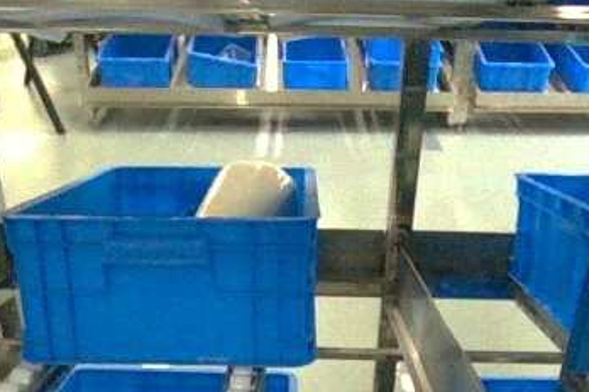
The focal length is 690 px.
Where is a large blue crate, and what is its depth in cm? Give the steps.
Pixel: (131, 279)
Edges: (15, 263), (314, 268)
Apparent size = √((314 − 15)² + (268 − 263)²) = 299 px
Real size ≈ 30.8 cm
Distance = focal length × real size / apparent size = 690 × 30.8 / 299 = 71.1 cm
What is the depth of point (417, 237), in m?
1.113
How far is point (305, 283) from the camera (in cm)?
70.7
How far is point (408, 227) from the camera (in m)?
1.085
